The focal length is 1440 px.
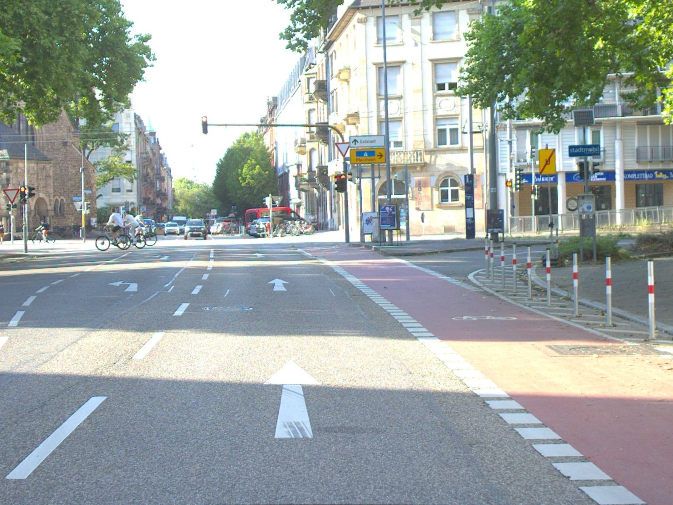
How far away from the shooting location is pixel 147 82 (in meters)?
68.3

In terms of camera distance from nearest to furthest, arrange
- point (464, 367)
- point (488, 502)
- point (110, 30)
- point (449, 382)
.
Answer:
1. point (488, 502)
2. point (449, 382)
3. point (464, 367)
4. point (110, 30)

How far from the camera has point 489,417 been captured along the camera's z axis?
10554mm

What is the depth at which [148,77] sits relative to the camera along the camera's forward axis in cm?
6597

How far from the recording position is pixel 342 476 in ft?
26.9

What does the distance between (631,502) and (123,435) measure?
11.9 feet

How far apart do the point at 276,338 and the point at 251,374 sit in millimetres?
3525

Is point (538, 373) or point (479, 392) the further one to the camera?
point (538, 373)

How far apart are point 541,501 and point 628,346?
28.6ft

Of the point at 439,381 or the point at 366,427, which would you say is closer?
the point at 366,427

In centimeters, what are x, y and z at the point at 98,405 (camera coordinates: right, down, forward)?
(-182, 116, 1103)

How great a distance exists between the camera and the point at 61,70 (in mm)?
60607

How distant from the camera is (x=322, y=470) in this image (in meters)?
8.40

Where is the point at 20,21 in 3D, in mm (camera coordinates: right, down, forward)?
(-11144, -8091, 50684)

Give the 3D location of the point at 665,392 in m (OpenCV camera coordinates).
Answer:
(2.75, 1.16, 12.08)

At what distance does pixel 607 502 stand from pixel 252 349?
8.29 m

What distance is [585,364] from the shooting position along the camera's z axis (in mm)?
14118

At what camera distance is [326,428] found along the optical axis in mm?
9965

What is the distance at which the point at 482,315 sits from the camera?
808 inches

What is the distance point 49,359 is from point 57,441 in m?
5.51

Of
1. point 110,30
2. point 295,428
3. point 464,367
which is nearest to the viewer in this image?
point 295,428

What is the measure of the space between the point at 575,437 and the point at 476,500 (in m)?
2.28

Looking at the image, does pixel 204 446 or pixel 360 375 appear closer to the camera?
pixel 204 446
